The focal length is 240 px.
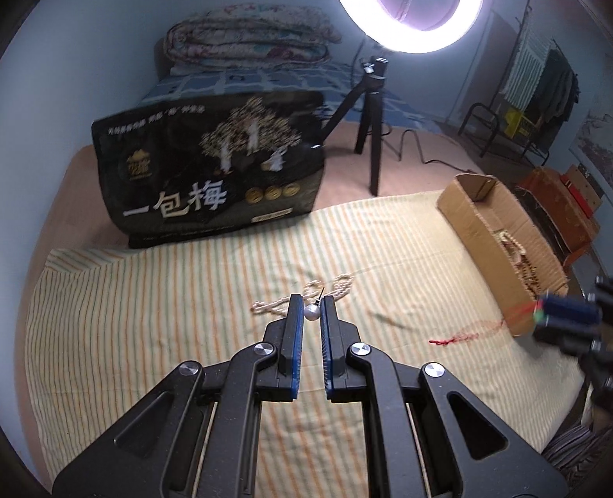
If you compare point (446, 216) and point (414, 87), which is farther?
point (414, 87)

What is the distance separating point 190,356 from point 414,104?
2.13 m

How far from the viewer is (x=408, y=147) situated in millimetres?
476

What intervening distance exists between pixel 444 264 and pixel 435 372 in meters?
0.26

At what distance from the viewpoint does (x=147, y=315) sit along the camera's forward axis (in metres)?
0.19

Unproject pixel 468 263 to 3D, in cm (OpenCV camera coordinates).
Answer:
(23.1, 2.3, 28.9)

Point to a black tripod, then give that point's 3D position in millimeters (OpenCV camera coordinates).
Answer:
[372,124], at (91, -174, 295)

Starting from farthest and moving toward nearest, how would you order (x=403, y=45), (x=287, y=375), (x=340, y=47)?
(x=340, y=47), (x=403, y=45), (x=287, y=375)

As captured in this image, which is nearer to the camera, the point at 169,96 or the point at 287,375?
the point at 287,375

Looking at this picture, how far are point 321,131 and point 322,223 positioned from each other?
0.11 meters

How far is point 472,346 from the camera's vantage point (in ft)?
0.71

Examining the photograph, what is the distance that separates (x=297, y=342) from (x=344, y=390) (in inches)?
1.07

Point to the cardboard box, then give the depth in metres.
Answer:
(485,229), 0.254 metres

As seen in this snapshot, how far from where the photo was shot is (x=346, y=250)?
0.27 meters

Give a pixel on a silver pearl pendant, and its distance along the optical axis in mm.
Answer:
(312, 312), 120 mm

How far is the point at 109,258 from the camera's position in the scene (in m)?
0.21

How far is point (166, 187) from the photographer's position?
0.653ft

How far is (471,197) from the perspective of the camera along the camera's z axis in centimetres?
36.9

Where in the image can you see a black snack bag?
(208, 178)

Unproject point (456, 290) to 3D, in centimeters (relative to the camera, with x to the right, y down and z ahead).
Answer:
(19.0, 5.5, 26.0)

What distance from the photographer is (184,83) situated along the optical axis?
634mm

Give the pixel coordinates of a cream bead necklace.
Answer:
[340, 288]

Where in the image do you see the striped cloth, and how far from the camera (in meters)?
[153, 307], 0.195 meters
